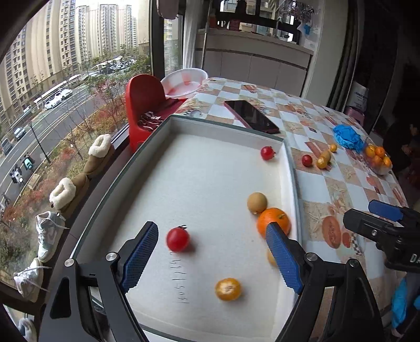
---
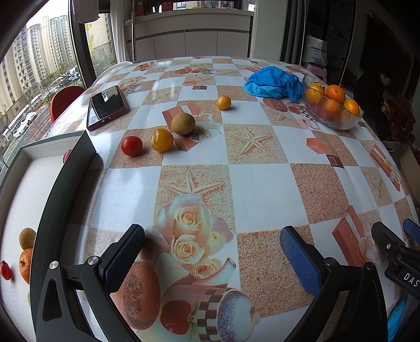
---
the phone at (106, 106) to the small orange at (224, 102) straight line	20cm
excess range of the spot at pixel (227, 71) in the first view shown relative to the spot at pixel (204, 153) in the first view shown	110cm
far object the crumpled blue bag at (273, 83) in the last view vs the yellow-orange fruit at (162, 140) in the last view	the crumpled blue bag
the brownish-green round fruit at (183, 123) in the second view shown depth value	16cm
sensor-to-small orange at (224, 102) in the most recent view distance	20cm
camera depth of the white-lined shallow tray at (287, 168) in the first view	21cm
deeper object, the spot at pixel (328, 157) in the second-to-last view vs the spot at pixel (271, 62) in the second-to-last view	the spot at pixel (271, 62) in the second-to-last view
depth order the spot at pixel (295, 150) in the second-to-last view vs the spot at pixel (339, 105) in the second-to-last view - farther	the spot at pixel (339, 105) in the second-to-last view
